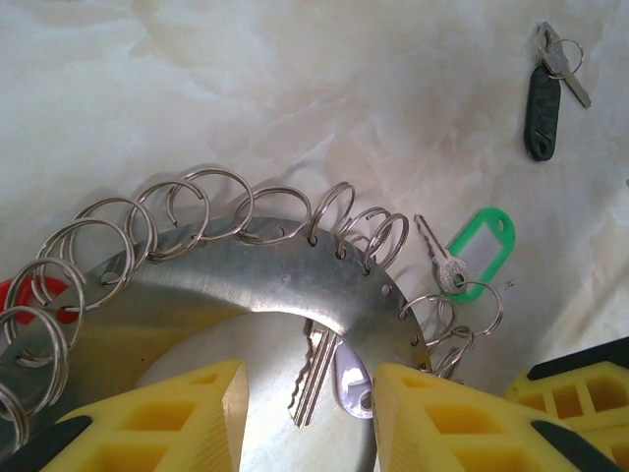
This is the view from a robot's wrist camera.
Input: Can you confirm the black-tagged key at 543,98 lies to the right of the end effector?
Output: Yes
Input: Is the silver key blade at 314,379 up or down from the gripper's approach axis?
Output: Down
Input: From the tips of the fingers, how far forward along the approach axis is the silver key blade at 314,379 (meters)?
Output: 0.024m
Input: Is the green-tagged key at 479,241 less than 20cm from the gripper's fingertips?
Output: Yes
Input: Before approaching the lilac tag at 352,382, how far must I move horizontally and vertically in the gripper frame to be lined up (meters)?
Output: 0.014m to the right and 0.029m down
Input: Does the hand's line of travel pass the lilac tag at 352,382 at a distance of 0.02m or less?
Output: No
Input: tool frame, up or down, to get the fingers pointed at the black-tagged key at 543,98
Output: Up
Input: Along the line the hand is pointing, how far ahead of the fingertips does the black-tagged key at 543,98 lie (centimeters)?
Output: 12.7cm
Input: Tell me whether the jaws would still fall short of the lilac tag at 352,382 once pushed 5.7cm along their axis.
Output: No
